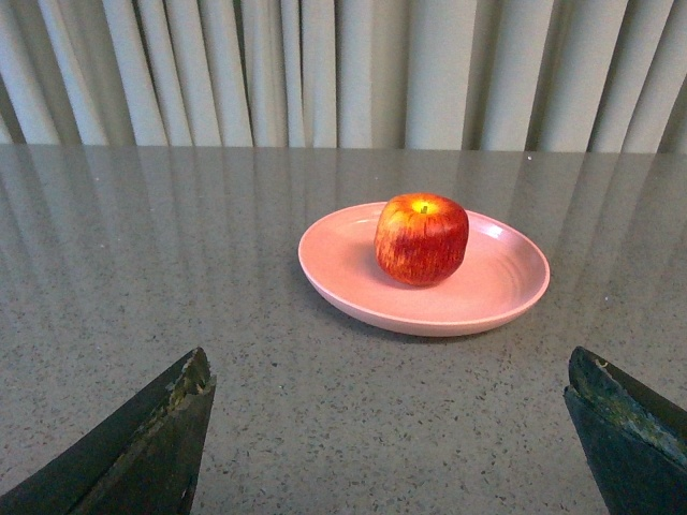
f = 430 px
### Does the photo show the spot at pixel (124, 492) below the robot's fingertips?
yes

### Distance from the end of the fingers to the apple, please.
20.9 centimetres

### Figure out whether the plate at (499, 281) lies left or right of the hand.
right

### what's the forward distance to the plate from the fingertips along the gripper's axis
21.1 centimetres

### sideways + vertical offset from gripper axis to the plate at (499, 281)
11.7 centimetres right / 11.4 centimetres down

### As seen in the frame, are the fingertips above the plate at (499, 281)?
no

